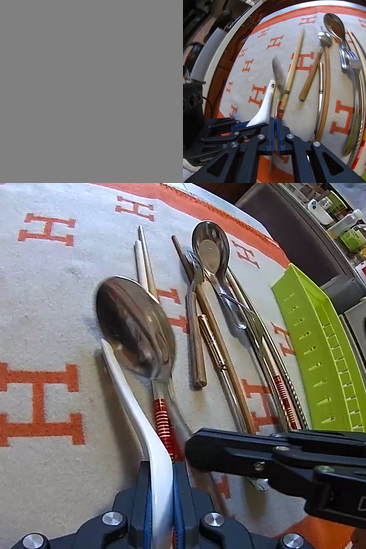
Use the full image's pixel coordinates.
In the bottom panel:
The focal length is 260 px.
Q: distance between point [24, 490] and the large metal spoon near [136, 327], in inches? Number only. 4.1
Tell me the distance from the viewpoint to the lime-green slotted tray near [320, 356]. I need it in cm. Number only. 25.3
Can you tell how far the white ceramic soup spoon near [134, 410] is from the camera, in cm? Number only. 12.3
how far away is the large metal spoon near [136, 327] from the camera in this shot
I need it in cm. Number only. 14.3
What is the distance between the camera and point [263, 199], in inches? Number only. 33.0
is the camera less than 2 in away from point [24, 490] Nope
